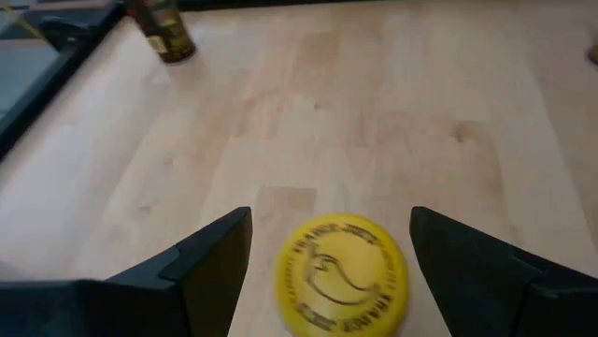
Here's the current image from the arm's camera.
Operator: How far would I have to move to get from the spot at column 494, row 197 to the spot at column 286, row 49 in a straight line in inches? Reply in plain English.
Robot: About 10.5 in apart.
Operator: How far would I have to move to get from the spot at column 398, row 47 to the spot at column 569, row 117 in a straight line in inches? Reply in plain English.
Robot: About 6.6 in apart.
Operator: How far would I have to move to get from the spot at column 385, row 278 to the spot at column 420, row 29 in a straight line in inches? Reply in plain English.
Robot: About 13.0 in apart.
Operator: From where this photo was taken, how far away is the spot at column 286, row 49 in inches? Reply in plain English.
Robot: Close to 14.1 in.
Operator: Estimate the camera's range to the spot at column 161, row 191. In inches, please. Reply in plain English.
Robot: I'd say 10.7 in.
